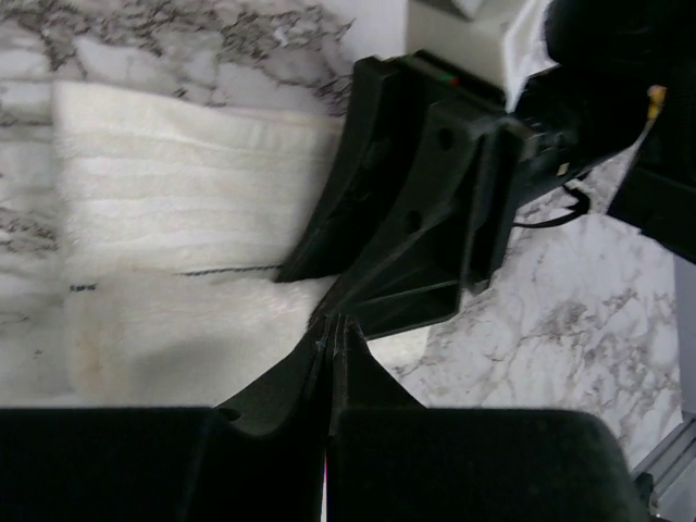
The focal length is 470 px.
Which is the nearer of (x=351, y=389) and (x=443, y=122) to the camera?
(x=351, y=389)

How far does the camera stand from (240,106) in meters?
0.23

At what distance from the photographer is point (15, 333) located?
0.17m

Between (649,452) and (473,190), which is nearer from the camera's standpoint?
(473,190)

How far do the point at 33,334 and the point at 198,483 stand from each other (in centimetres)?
17.8

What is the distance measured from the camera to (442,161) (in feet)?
0.53

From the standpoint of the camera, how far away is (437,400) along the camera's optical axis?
1.048ft

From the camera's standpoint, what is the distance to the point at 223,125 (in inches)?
7.85

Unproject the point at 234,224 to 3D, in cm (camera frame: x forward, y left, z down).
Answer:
(21.2, 5.1, -1.6)

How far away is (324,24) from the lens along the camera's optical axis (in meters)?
0.27

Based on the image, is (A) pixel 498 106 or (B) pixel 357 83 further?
(B) pixel 357 83

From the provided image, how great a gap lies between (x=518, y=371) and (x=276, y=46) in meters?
0.30

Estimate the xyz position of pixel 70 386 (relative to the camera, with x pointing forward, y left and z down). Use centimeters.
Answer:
(18.1, 10.7, 4.8)

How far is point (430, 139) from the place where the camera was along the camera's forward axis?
6.48 inches

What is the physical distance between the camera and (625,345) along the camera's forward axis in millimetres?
537

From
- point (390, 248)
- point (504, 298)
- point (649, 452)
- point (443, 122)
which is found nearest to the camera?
point (443, 122)

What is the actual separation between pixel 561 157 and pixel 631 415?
18.67 inches

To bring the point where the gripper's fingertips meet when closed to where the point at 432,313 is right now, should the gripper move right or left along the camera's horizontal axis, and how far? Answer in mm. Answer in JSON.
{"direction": "right", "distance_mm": 43}

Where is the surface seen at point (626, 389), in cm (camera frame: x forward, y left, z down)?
(53.7, -32.5, 15.0)

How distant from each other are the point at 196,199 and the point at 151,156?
0.03 meters

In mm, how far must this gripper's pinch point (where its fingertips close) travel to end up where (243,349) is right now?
66

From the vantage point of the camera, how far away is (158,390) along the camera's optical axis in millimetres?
189

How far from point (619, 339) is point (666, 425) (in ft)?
0.68

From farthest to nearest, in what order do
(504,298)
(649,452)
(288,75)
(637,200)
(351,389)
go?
(649,452) > (504,298) > (288,75) > (637,200) > (351,389)

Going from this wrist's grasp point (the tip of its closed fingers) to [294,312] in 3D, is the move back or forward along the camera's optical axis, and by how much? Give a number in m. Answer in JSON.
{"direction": "forward", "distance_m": 0.056}

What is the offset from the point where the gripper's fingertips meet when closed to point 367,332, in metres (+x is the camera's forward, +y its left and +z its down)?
(0.060, -0.013, 0.011)

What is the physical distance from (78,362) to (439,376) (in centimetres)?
22.4
